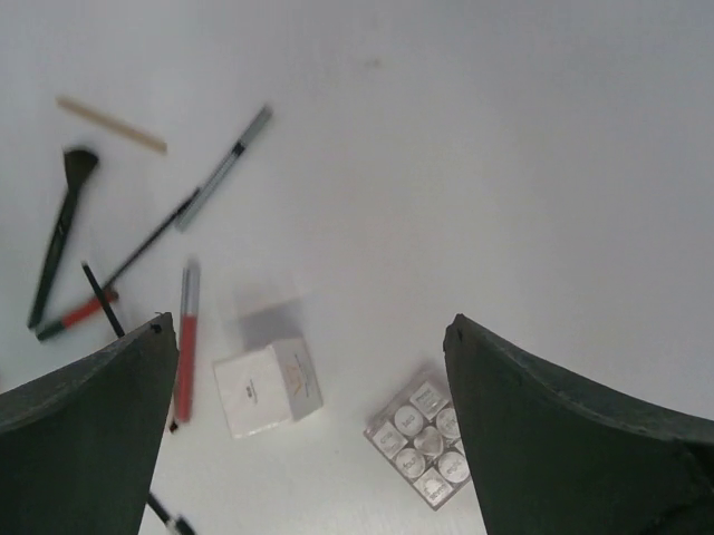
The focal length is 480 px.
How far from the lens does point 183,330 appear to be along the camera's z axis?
39.6 cm

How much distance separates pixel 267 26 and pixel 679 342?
0.38m

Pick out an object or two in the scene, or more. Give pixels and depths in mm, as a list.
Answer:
- tan stick (109, 124): 446 mm
- black brush (60, 229): 448 mm
- silver-handled brush (220, 172): 398 mm

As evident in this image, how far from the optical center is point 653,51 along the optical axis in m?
0.31

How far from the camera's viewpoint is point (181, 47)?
1.392ft

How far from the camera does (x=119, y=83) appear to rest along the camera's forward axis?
445 millimetres

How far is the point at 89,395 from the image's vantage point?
85mm

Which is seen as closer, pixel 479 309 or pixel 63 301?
pixel 479 309

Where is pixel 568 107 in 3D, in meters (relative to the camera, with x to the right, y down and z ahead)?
(0.136, -0.104, 0.323)

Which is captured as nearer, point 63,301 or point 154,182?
point 154,182

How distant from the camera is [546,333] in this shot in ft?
1.05

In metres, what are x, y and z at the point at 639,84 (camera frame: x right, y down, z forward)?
(0.174, -0.114, 0.311)

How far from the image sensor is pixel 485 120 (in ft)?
1.11

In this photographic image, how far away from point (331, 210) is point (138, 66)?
0.812 feet

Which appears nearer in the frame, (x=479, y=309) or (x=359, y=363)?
(x=479, y=309)

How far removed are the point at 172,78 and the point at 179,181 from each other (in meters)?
0.10

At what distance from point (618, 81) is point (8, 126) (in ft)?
1.89

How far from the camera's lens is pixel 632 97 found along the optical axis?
31.2 centimetres
